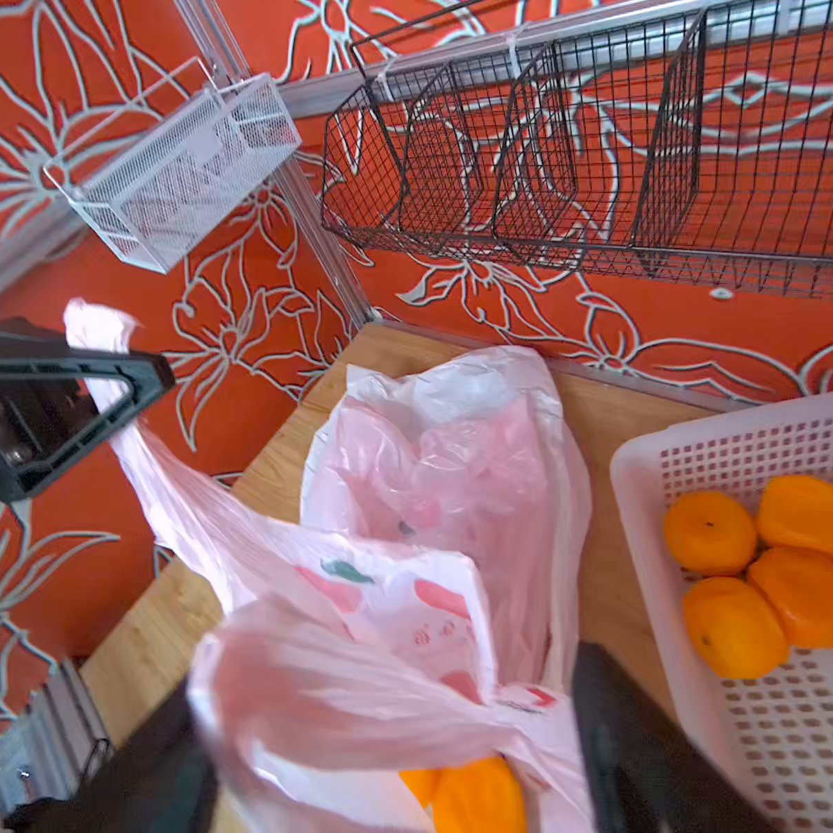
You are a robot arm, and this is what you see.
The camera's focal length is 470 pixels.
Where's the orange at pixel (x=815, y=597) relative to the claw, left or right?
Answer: Right.
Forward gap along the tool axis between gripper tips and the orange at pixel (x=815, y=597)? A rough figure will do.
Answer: 21 cm.
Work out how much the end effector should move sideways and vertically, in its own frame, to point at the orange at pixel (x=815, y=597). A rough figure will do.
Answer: 32 cm right, 20 cm down.
